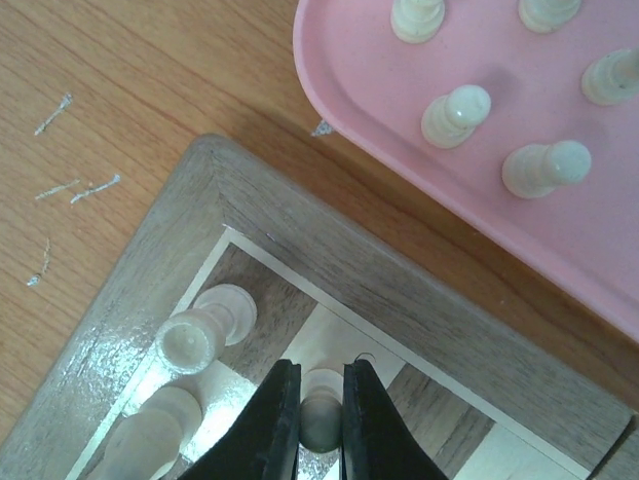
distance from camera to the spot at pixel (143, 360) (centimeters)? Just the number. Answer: 11.7
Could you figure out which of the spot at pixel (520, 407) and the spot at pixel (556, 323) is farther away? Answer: spot at pixel (556, 323)
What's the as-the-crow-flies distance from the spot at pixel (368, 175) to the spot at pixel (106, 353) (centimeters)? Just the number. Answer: 9.8
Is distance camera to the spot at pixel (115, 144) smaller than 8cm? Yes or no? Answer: no
